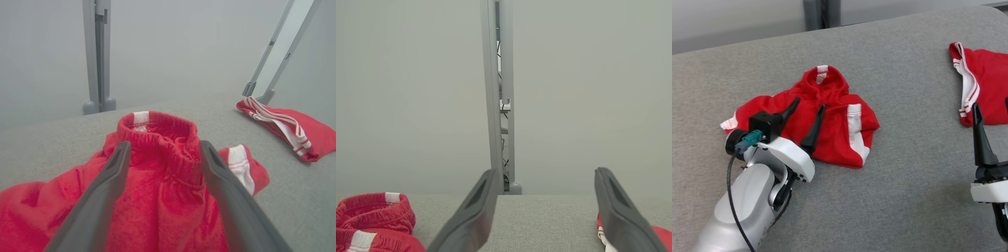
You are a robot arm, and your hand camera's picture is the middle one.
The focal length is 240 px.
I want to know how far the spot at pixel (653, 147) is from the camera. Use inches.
Approximately 25.5 in.
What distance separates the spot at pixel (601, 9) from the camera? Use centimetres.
The camera is 58.2 cm from the spot at pixel (601, 9).
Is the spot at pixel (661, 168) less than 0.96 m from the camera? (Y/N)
Y
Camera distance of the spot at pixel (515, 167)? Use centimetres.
It's 73.5 cm away.
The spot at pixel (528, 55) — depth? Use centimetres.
Estimated at 64.3 cm.
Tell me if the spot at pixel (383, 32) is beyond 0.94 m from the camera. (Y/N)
N
